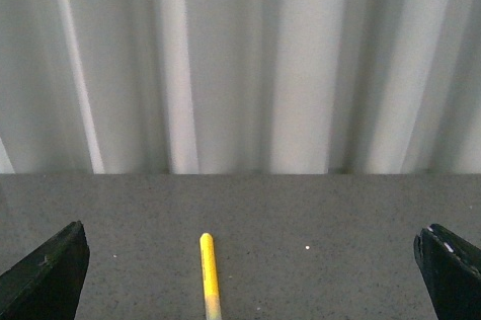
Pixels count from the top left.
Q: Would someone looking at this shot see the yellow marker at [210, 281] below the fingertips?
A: yes
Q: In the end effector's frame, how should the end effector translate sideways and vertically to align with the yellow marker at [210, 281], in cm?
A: 1.2 centimetres left / 28.2 centimetres down
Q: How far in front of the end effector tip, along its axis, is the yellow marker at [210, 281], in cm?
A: about 23.4 centimetres
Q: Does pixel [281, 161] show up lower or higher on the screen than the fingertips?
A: higher
